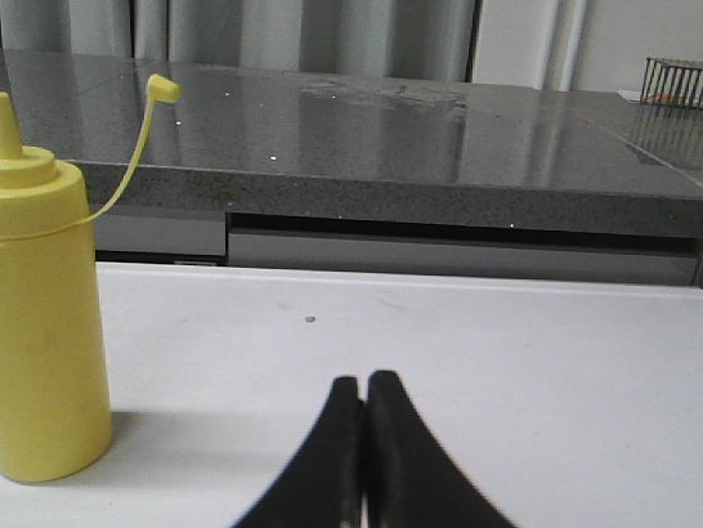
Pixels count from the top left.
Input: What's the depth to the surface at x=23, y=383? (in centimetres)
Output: Depth: 31.8 centimetres.
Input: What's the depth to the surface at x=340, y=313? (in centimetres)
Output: Depth: 53.4 centimetres.
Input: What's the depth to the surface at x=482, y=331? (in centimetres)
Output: Depth: 52.1 centimetres.
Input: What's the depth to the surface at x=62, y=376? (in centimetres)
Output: Depth: 33.0 centimetres.
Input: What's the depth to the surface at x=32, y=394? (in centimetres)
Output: Depth: 32.2 centimetres.
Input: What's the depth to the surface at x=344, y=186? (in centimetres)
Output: Depth: 56.1 centimetres.
